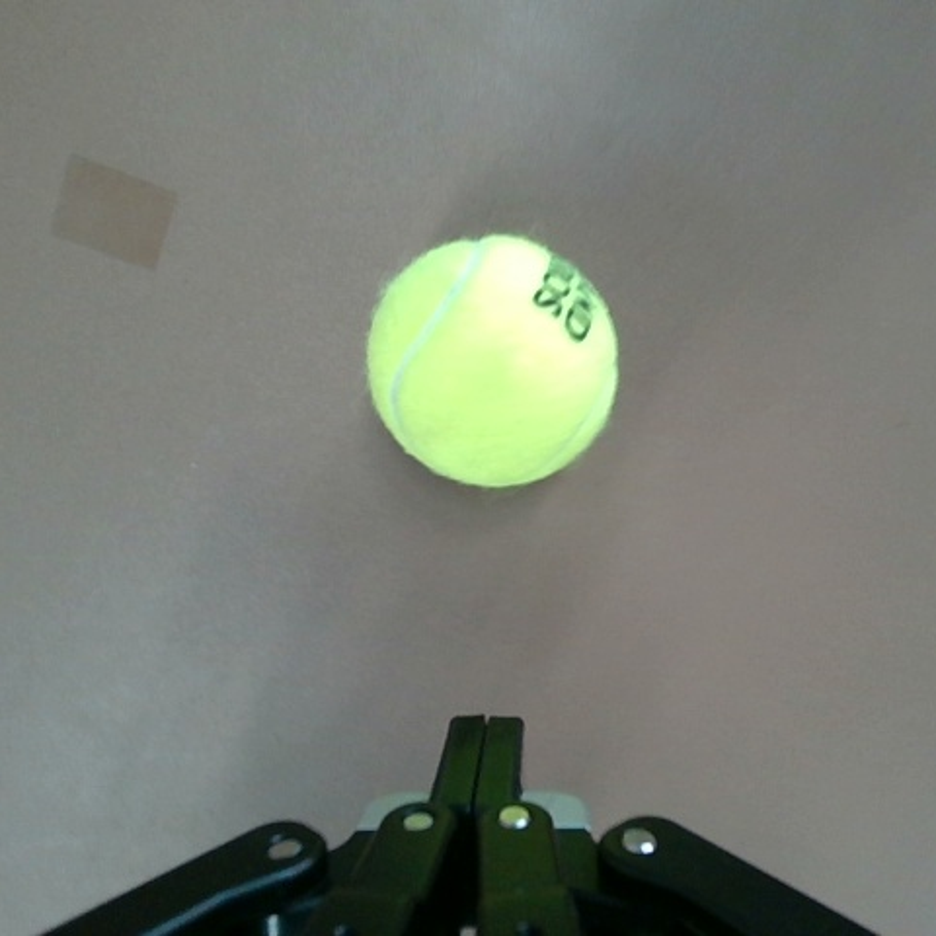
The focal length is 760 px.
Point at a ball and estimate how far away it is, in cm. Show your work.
Pixel: (492, 340)
Edges: (367, 360), (617, 360)
Size in pixels = 617 - 367 = 250 px
True size: about 6.5 cm
Depth = focal length * true size / size in pixels = 760 * 6.5 / 250 = 19.8 cm
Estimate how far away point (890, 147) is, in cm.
24.5
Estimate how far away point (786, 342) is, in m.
0.254
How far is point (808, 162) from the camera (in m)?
0.242
